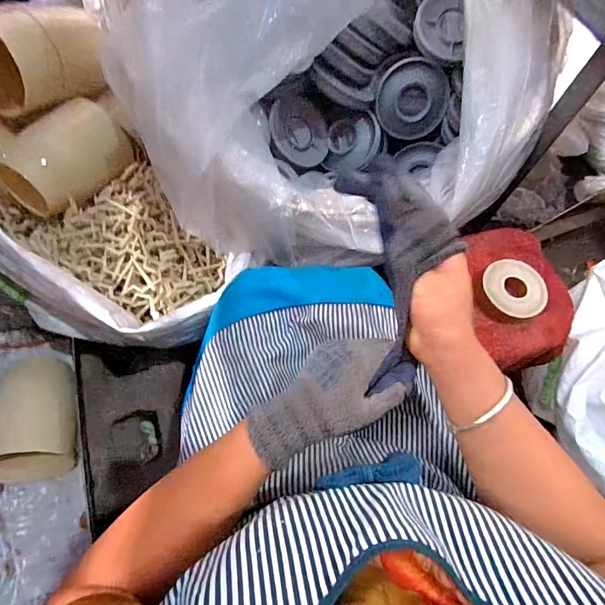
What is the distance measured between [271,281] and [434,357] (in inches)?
10.44

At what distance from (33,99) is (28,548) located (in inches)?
29.09

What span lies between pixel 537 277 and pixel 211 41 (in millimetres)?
575

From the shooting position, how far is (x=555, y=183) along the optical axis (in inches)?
43.78

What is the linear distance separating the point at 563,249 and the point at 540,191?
0.18 meters

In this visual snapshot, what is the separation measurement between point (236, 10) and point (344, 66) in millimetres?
303

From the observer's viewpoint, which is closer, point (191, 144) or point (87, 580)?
point (87, 580)

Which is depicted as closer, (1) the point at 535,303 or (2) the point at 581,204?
(1) the point at 535,303

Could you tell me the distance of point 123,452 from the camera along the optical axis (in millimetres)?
820

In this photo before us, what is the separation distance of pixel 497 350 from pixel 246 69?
53.8cm

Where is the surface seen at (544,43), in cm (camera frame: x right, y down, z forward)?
(35.8, -38.4, 56.5)

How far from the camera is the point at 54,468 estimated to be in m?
0.68

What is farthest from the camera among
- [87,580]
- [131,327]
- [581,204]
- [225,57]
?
[581,204]

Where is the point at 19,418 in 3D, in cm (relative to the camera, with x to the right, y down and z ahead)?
(-47.2, 19.4, 63.8)

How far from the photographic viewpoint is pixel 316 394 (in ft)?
1.05

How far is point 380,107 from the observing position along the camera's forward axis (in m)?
0.76

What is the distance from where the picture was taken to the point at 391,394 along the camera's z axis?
12.60 inches

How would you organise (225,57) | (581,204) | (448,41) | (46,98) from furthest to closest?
1. (581,204)
2. (448,41)
3. (46,98)
4. (225,57)

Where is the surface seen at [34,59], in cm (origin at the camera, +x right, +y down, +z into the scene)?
(-40.5, -36.7, 57.7)

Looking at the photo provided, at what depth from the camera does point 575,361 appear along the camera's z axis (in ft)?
1.95

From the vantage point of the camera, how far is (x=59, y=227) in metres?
0.69

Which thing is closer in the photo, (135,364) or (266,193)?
(266,193)

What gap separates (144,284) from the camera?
61.8 centimetres
